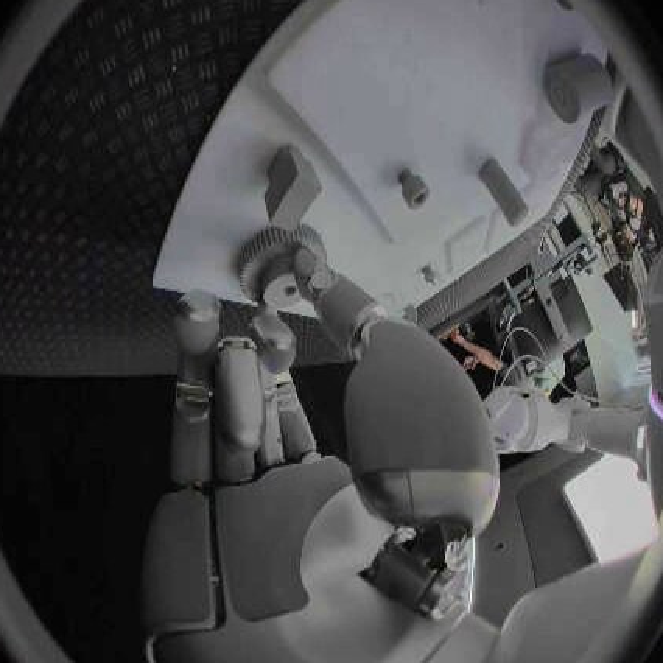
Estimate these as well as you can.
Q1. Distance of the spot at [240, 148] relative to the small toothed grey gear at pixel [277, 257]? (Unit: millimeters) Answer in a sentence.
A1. The direct distance between the small toothed grey gear at pixel [277, 257] and the spot at [240, 148] works out to 56 millimetres.

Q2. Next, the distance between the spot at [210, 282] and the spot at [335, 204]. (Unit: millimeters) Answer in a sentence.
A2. The segment joining the spot at [210, 282] and the spot at [335, 204] has a length of 93 millimetres.

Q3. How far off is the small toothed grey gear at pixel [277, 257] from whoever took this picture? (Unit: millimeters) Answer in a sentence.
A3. The small toothed grey gear at pixel [277, 257] appears at a camera distance of 119 millimetres.

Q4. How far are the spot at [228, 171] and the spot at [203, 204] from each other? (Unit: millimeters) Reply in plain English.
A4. Straight-line distance, the spot at [228, 171] to the spot at [203, 204]: 19 millimetres.

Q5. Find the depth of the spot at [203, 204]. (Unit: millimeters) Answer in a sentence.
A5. The distance between the lens and the spot at [203, 204] is 82 millimetres.

